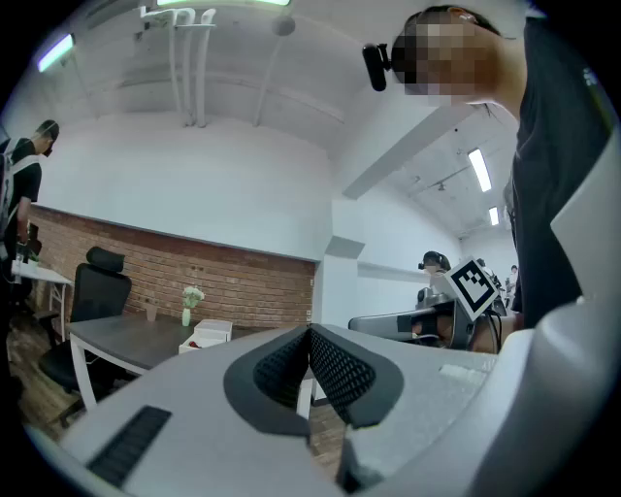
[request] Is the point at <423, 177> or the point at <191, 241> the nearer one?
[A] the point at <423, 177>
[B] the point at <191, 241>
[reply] B
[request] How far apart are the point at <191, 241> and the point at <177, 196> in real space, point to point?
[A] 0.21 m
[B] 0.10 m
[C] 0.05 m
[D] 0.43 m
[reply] D
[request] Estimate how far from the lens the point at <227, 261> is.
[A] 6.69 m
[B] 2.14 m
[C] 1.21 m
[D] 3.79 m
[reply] C
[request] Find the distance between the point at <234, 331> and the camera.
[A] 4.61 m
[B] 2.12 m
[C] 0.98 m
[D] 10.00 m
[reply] C
